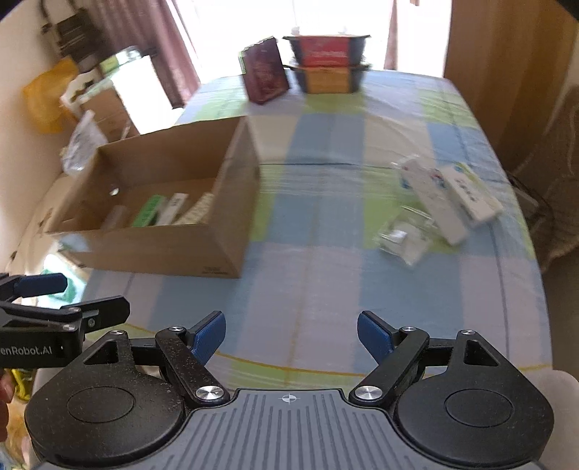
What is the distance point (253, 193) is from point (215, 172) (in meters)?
0.11

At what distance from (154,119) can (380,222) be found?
137.0 centimetres

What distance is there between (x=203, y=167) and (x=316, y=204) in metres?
0.22

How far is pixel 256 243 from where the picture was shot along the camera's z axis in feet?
1.34

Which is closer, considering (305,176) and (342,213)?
(342,213)

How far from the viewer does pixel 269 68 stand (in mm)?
549

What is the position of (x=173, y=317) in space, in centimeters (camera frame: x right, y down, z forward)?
(-16.8, 9.8, 36.1)

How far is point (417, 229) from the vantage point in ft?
1.20

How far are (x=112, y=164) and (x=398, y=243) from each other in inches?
22.27

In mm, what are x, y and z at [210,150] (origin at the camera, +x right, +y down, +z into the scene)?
(-138, -175, 439)

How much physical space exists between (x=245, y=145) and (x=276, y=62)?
1.155 ft

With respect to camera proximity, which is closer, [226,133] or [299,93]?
[226,133]

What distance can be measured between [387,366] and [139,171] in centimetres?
57.2

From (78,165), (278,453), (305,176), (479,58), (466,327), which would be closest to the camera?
(278,453)

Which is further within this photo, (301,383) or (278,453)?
(301,383)

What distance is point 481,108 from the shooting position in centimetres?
66.3

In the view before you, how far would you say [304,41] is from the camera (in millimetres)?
459

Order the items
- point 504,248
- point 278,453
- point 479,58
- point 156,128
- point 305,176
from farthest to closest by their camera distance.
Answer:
1. point 156,128
2. point 479,58
3. point 305,176
4. point 504,248
5. point 278,453

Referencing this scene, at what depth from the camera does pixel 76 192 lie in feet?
1.25

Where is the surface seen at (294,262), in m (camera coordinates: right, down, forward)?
(0.008, 0.017, 0.381)

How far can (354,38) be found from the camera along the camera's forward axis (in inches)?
16.92

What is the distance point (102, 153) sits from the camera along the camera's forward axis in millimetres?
435

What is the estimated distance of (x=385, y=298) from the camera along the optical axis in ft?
1.10
